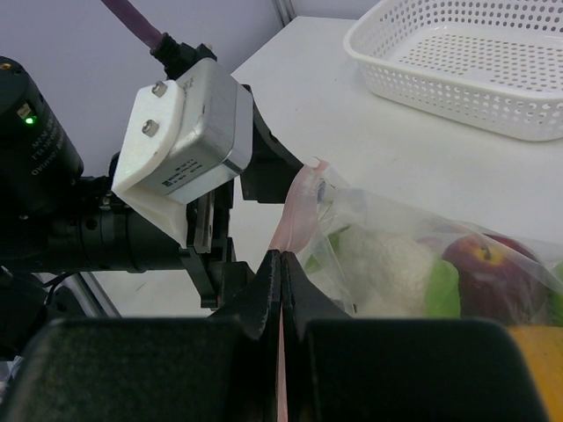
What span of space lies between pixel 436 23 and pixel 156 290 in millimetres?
627

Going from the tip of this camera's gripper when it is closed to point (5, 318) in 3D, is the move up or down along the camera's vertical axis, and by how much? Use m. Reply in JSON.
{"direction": "down", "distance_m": 0.090}

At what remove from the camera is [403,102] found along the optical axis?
50.9 centimetres

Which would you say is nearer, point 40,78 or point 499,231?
point 499,231

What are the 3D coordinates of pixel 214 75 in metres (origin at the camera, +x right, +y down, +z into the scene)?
(-0.026, -0.050, 0.123)

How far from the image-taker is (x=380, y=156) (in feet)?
1.55

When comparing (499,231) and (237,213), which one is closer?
(499,231)

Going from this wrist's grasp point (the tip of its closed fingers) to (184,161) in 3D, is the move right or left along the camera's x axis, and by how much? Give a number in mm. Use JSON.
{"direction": "left", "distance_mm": 33}

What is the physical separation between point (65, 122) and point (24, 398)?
72.9cm

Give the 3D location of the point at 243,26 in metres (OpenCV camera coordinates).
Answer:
(-0.097, -0.436, 0.792)

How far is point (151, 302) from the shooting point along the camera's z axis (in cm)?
46.1

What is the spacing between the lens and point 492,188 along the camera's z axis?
387 millimetres

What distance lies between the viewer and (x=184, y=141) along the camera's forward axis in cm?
11.2

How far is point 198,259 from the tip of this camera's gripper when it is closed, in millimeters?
45

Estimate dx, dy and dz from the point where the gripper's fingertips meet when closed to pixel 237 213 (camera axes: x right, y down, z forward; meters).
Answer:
(-0.068, -0.022, 0.354)

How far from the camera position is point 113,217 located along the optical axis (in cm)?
18.1

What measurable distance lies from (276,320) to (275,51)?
78.5 cm

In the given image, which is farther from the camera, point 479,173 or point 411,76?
point 411,76

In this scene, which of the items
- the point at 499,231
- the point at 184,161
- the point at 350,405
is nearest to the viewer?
the point at 350,405

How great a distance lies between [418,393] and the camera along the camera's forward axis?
3.0 centimetres

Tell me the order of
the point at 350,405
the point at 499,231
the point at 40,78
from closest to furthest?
the point at 350,405, the point at 499,231, the point at 40,78

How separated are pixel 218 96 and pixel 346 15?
75.4cm

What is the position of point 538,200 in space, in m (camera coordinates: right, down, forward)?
(0.269, -0.016, 0.361)

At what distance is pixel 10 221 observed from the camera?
0.532ft

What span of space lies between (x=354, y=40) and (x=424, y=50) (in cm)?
13.5

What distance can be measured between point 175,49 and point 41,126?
6.7 centimetres

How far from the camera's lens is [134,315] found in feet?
1.51
